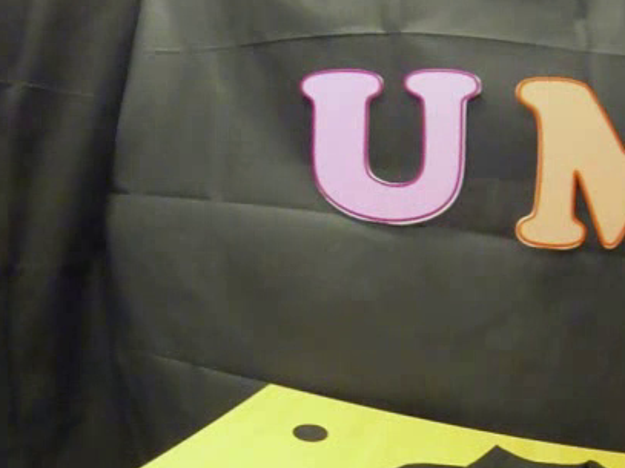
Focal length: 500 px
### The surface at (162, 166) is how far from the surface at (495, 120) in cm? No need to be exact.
64

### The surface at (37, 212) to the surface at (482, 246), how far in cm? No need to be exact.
73

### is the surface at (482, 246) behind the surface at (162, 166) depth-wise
No.

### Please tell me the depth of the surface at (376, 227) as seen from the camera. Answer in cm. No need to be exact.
80

